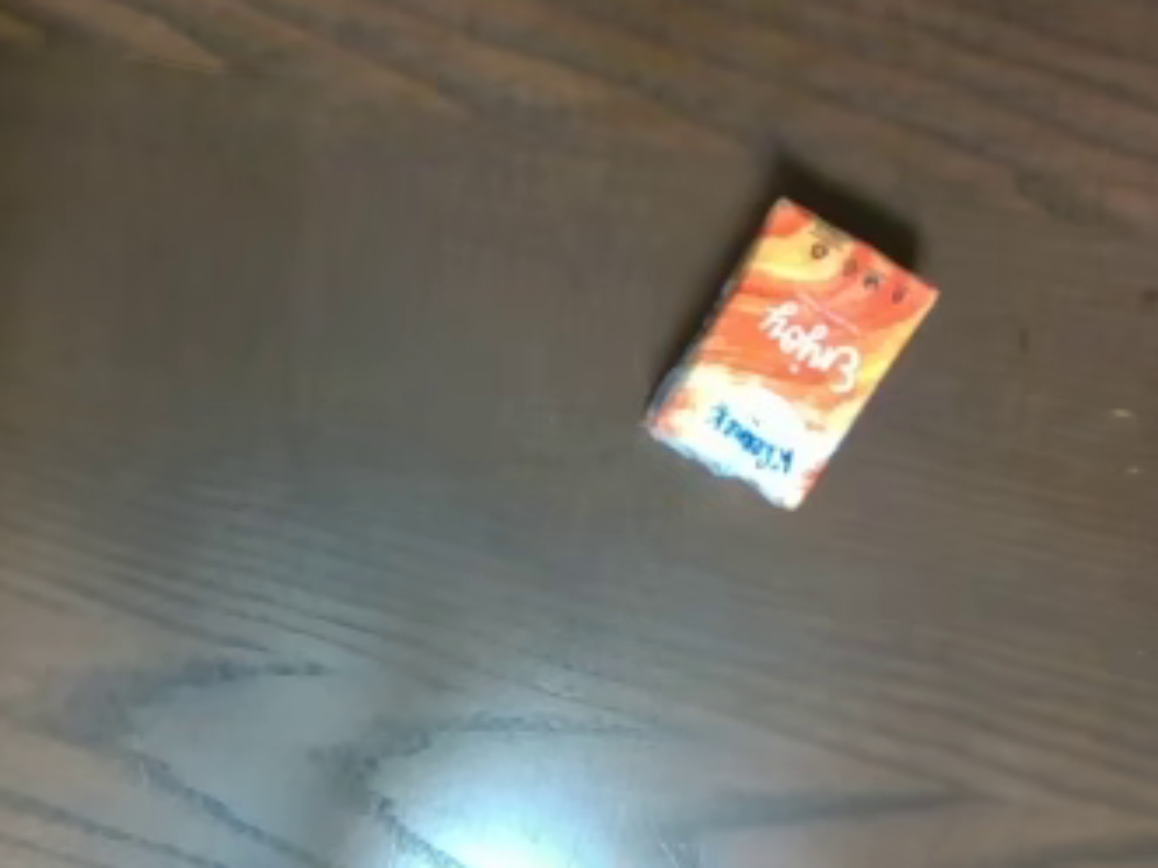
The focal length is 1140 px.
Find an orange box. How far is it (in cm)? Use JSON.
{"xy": [823, 309], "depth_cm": 31.4}
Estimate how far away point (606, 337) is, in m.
0.36
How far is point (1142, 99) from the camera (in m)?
0.33
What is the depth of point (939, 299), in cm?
34.5
